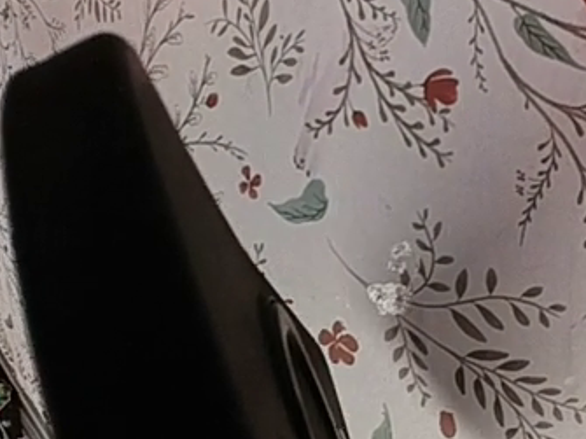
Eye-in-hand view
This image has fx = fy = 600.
Quick sanity check: the spot at pixel column 441, row 387 more than 39 centimeters out from the camera?
nope
Are the camera and the spot at pixel column 102, row 125 less than 2 centimeters apart?
nope
So how far away from us is the spot at pixel column 310, row 303 in this picture? Tell me briefly.
Somewhere near 21.0 centimeters.
Work out which of the spot at pixel column 544, row 298 and the spot at pixel column 401, row 343 is closer to the camera. Answer in a sentence.
The spot at pixel column 544, row 298 is closer to the camera.
